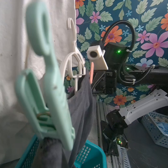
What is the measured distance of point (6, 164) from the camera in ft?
1.081

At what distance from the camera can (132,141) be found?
726mm

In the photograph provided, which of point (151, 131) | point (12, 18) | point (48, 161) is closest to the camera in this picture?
point (48, 161)

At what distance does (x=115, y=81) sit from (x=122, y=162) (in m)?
0.417

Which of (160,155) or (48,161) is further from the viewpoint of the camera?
(160,155)

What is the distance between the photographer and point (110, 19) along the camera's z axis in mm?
732

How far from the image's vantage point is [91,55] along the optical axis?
321 millimetres

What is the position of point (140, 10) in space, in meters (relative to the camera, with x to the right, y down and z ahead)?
(0.292, -0.377, 0.720)

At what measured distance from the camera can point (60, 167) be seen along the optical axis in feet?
0.204

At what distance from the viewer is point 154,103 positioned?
545mm

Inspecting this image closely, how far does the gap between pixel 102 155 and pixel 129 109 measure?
0.241 m

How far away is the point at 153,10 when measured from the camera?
724 millimetres

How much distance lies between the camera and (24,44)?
0.832ft

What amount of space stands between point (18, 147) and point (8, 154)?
0.038m

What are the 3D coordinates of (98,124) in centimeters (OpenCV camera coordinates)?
(8.0, 23.6, 72.8)

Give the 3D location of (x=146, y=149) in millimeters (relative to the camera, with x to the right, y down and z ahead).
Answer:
(324, 336, 723)

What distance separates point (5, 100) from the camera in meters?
0.302

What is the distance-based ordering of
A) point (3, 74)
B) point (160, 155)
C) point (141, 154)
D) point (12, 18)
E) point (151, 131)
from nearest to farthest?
point (12, 18) < point (3, 74) < point (141, 154) < point (160, 155) < point (151, 131)

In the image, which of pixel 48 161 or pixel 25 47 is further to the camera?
pixel 25 47

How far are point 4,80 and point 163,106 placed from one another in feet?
2.006

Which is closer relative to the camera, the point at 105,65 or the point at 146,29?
the point at 105,65

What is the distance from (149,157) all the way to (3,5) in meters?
0.864

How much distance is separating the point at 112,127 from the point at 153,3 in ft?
2.103
